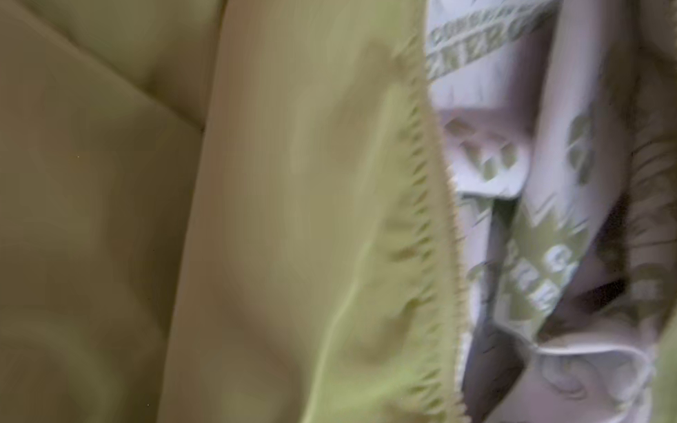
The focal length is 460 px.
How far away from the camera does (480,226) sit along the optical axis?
17.4cm

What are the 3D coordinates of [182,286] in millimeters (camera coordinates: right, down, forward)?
(-35, 16, 98)

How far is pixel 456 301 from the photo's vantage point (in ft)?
0.473

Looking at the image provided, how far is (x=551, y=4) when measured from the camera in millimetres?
171

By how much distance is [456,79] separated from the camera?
6.20 inches

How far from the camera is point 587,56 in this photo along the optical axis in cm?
17.0

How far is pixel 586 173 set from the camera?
0.603 ft

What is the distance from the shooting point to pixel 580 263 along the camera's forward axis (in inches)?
7.86

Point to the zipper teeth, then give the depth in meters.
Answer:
(453, 258), 0.141 meters

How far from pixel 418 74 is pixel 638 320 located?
131mm

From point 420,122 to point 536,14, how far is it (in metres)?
0.071

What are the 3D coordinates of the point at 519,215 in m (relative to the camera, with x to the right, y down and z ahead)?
(0.058, 0.001, 0.177)

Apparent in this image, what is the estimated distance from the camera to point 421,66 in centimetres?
12.3
